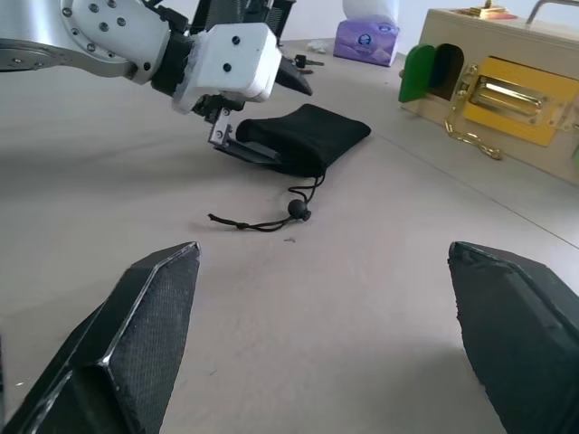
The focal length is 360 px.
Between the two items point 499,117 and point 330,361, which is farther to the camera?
point 499,117

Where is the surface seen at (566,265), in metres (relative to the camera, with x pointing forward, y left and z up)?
(0.273, -0.217, -0.038)

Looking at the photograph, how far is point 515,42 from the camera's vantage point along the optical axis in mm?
357

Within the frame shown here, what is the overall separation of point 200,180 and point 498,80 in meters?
0.33

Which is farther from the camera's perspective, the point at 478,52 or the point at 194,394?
the point at 478,52

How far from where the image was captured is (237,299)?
0.21 meters

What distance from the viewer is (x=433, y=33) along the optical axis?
1.384 ft

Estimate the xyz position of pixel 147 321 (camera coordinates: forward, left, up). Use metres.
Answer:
(0.069, 0.027, -0.020)

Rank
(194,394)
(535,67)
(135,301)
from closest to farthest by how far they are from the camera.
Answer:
(135,301), (194,394), (535,67)

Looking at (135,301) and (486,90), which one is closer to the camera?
(135,301)

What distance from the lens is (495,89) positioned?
1.270 feet

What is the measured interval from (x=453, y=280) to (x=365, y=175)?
0.859ft

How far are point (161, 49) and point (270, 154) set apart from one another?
11.9cm

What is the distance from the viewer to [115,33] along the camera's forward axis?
9.32 inches

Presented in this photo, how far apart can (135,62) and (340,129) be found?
0.21 metres

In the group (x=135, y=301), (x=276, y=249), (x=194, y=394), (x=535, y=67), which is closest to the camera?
(x=135, y=301)

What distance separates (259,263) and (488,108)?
0.33 metres

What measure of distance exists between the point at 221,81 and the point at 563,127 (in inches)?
13.44

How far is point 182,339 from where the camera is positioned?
0.276 ft

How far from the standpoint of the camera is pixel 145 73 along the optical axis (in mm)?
259

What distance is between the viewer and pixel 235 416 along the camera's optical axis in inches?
6.20

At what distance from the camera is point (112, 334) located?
6.0 centimetres

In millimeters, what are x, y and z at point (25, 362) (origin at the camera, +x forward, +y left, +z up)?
(168, 124, -70)
